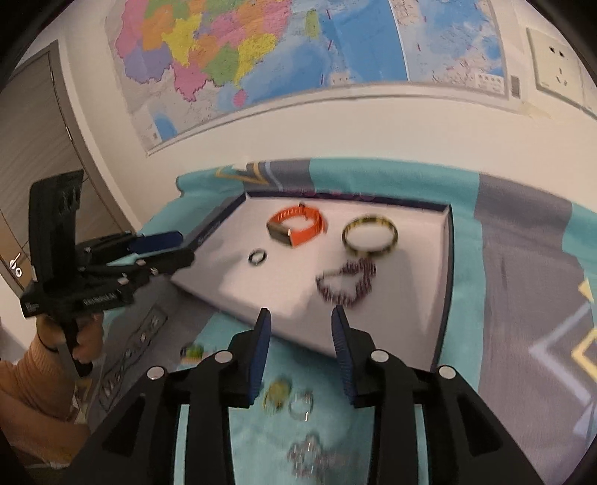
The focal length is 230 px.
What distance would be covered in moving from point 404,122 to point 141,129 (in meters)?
0.743

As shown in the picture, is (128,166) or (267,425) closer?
(267,425)

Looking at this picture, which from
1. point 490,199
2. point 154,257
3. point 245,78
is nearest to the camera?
point 154,257

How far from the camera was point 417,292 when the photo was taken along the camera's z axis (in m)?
0.181

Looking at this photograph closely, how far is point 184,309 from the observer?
0.797 ft

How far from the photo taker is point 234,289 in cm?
24.3

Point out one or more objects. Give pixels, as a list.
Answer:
- clear bead bracelet (310, 453)
- yellow ring (275, 396)
- silver ring (300, 405)

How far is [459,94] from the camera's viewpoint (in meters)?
0.168

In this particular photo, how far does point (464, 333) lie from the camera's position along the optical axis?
0.142m

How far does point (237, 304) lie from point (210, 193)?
371 mm

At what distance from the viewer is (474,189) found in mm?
223

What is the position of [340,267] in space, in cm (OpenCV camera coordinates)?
(4.0, 0.9, 22.5)

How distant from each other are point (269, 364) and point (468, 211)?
0.990 feet

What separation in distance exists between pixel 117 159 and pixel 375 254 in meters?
1.203

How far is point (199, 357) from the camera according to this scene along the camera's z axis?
190mm

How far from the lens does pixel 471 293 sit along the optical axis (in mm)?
162

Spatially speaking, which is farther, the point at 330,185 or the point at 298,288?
the point at 330,185

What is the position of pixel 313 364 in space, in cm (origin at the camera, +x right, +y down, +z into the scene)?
(1.0, 8.3, 16.4)
